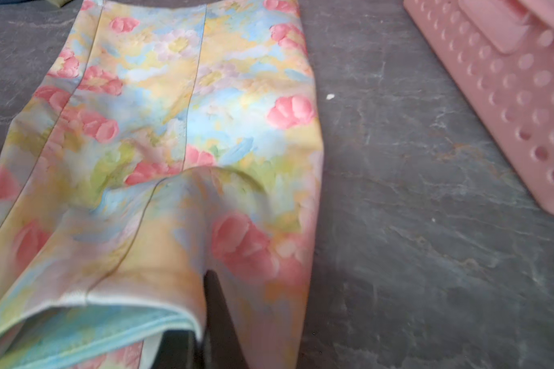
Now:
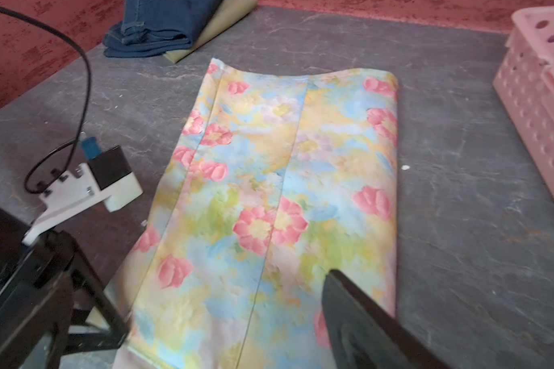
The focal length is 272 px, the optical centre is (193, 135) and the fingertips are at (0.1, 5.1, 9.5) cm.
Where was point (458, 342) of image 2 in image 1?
[406, 289]
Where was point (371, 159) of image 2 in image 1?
[281, 77]
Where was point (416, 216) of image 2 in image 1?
[346, 149]
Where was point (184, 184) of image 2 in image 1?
[53, 131]
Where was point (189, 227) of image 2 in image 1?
[62, 191]
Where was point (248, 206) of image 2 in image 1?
[147, 160]
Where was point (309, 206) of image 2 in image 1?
[222, 151]
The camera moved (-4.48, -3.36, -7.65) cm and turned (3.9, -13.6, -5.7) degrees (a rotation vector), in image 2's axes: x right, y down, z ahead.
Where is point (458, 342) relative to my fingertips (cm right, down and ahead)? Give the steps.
Match in image 1: (406, 289)
Lens distortion: small
With the camera's turn undone = (406, 289) rotated by (-3.9, 13.6, 5.7) degrees = (529, 392)
Parallax in x = 529 − 458 = 71 px
Pixels from centre = 529 − 193 = 336 px
Depth = (focal length × move right − pixels from centre × move ahead) / parallax = (272 × (-4.48) − 336 × (-7.65)) / 71 = (-1218.56 − (-2570.4)) / 71 = 1351.84 / 71 = 19.0 cm
Right of the camera ≈ 18.6 cm
Down from the camera ≈ 13.6 cm
From the fingertips = (right, down, depth) − fingertips = (18.6, 13.6, 19.0) − (0.1, 5.1, 9.5) = (18.5, 8.5, 9.5) cm
Would closing now pinch that exact spot? no
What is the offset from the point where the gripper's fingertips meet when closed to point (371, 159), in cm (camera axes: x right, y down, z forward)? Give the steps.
Match in image 1: (281, 77)
Lens distortion: small, but non-square pixels can throw off triangulation
Depth ≈ 28.0 cm
Right of the camera = (x − centre x) × depth / focal length = (371 − 193) × 28.0 / 272 = 18.3 cm
Down from the camera = (y − centre y) × depth / focal length = (159 − 135) × 28.0 / 272 = 2.5 cm
From the fingertips = (right, down, depth) − fingertips = (18.3, 2.5, 28.0) − (0.1, 5.1, 9.5) = (18.2, -2.6, 18.5) cm
Would closing now pinch that exact spot? no
